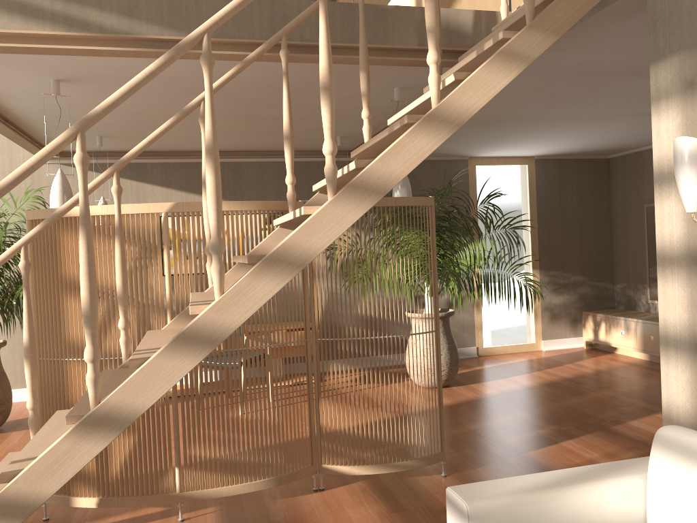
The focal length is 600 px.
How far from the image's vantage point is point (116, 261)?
288 cm

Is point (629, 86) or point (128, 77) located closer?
point (128, 77)

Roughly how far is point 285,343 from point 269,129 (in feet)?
8.98

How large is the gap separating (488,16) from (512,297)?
4505 mm

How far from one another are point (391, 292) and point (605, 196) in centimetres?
311

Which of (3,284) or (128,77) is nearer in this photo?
(128,77)

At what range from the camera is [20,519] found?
6.33 feet

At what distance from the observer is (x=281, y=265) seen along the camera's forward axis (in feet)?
6.99

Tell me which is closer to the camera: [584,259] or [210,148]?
[210,148]

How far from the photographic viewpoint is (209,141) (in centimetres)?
208

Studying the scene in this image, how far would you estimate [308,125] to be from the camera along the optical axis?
537 centimetres

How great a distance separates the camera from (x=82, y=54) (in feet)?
9.94

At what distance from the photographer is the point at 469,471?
11.8 feet

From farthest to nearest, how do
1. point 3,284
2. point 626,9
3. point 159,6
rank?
point 3,284
point 159,6
point 626,9

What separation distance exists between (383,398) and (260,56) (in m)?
3.40

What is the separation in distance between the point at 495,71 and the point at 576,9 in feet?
1.46

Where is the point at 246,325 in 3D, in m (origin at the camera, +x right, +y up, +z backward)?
(-0.54, -0.34, -3.20)

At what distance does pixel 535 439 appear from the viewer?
13.6ft

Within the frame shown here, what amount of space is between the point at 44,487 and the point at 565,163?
23.0 feet

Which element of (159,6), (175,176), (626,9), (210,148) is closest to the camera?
(210,148)

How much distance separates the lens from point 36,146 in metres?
5.61

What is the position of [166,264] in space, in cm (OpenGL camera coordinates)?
(-93, -2, -308)

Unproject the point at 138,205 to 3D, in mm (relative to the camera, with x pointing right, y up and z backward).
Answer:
(-1064, 284, -3058)
